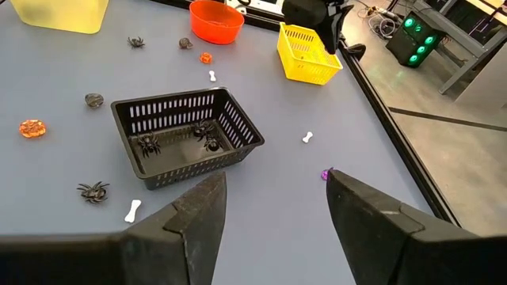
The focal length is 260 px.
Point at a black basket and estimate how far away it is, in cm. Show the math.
Location: (186, 135)
Endpoints: (177, 93), (203, 173)
Size in the image = √((203 - 177)² + (173 - 93)²) = 84 px
True size ≈ 10.9 cm
Depth = focal length × true size / size in the image = 260 × 10.9 / 84 = 33.7 cm
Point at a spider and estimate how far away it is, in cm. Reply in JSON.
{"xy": [93, 190], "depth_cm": 27.6}
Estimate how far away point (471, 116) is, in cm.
271.9
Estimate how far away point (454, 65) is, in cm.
306.2
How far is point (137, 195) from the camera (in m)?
0.290
